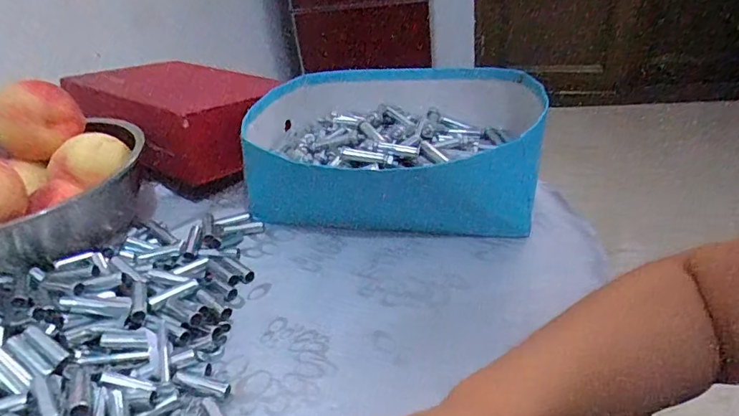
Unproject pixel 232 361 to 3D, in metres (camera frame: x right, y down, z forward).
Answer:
(-0.101, 0.113, 0.380)

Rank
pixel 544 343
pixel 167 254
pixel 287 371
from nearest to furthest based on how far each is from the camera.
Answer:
pixel 544 343 < pixel 287 371 < pixel 167 254

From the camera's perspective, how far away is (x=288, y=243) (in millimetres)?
500

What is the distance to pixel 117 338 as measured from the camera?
0.368 meters

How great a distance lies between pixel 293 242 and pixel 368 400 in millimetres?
201

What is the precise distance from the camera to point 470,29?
0.758m

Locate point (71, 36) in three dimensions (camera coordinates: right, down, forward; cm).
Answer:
(-72.1, -41.5, 124.6)

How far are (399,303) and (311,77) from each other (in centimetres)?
32.4

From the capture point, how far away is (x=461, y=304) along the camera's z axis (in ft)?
1.336

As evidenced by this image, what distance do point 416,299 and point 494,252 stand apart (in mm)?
91

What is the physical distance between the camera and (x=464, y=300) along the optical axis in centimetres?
41.0

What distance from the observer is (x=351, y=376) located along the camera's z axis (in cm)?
35.7

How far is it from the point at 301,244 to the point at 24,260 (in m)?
0.236

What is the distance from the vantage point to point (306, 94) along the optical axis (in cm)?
62.6

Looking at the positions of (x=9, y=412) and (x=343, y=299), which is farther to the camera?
(x=343, y=299)

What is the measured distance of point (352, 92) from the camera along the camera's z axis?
635 mm

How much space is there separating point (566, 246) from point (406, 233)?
14.4 cm

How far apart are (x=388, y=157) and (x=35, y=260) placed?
32.2 cm

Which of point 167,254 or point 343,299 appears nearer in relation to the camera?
point 343,299

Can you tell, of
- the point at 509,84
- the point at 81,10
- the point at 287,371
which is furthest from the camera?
the point at 81,10

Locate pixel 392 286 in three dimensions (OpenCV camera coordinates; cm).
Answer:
(1.9, 6.6, 43.1)

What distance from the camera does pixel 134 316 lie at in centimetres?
38.9

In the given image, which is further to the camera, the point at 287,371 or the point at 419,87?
the point at 419,87
